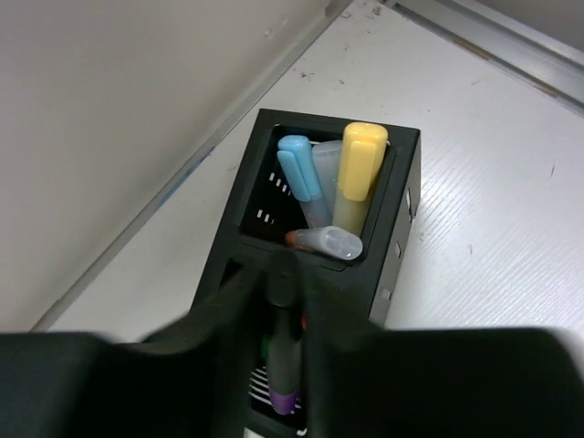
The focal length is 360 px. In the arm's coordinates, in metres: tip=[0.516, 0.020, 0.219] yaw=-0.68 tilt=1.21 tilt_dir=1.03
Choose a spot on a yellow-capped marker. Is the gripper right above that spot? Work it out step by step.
Yellow-capped marker: at (362, 161)
Going straight down, the gripper lands at: (281, 268)
Gap right in the image ≈ 0.030 m
Gap up in the image ≈ 0.063 m
Image right, in the arm's axes = (cos(yaw), sin(yaw)) = (cos(-0.68), sin(-0.68)) = (0.778, -0.629)
Image up, in the arm's axes = (-sin(yaw), cos(yaw)) = (0.629, 0.778)
Move = gap right · image right + gap up · image up = 0.030 · (0.778, -0.629) + 0.063 · (0.629, 0.778) = (0.063, 0.030) m
Goal = tip + move = (0.516, 0.020) + (0.063, 0.030) = (0.579, 0.050) m
Length of the move = √(0.063² + 0.030²) = 0.070 m
Lined up (within 0.02 m)? 0.070 ≥ 0.02, so no
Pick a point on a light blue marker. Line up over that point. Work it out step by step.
Light blue marker: at (298, 170)
Going straight down, the gripper lands at: (281, 268)
Gap right in the image ≈ -0.014 m, ignoring height (the point only appears right of the landing spot because of the viewpoint)
Gap up in the image ≈ 0.076 m
Image right, in the arm's axes = (cos(yaw), sin(yaw)) = (cos(-0.68), sin(-0.68)) = (0.778, -0.629)
Image up, in the arm's axes = (-sin(yaw), cos(yaw)) = (0.629, 0.778)
Move = gap right · image right + gap up · image up = -0.014 · (0.778, -0.629) + 0.076 · (0.629, 0.778) = (0.037, 0.068) m
Goal = tip + move = (0.516, 0.020) + (0.037, 0.068) = (0.553, 0.088) m
Length of the move = √(0.037² + 0.068²) = 0.077 m
Lined up to begin with (within 0.02 m)? 0.077 ≥ 0.02, so no
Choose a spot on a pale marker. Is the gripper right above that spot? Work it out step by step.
Pale marker: at (328, 178)
Going straight down, the gripper lands at: (281, 268)
Gap right in the image ≈ 0.004 m
Gap up in the image ≈ 0.070 m
Image right, in the arm's axes = (cos(yaw), sin(yaw)) = (cos(-0.68), sin(-0.68)) = (0.778, -0.629)
Image up, in the arm's axes = (-sin(yaw), cos(yaw)) = (0.629, 0.778)
Move = gap right · image right + gap up · image up = 0.004 · (0.778, -0.629) + 0.070 · (0.629, 0.778) = (0.047, 0.052) m
Goal = tip + move = (0.516, 0.020) + (0.047, 0.052) = (0.563, 0.072) m
Length of the move = √(0.047² + 0.052²) = 0.070 m
Lined up (within 0.02 m)? 0.070 ≥ 0.02, so no
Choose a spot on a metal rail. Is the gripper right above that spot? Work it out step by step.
Metal rail: at (484, 37)
Going straight down, the gripper lands at: (281, 268)
Gap right in the image ≈ 0.139 m
Gap up in the image ≈ 0.253 m
Image right, in the arm's axes = (cos(yaw), sin(yaw)) = (cos(-0.68), sin(-0.68)) = (0.778, -0.629)
Image up, in the arm's axes = (-sin(yaw), cos(yaw)) = (0.629, 0.778)
Move = gap right · image right + gap up · image up = 0.139 · (0.778, -0.629) + 0.253 · (0.629, 0.778) = (0.267, 0.109) m
Goal = tip + move = (0.516, 0.020) + (0.267, 0.109) = (0.783, 0.129) m
Length of the move = √(0.267² + 0.109²) = 0.288 m
Lined up (within 0.02 m)? 0.288 ≥ 0.02, so no
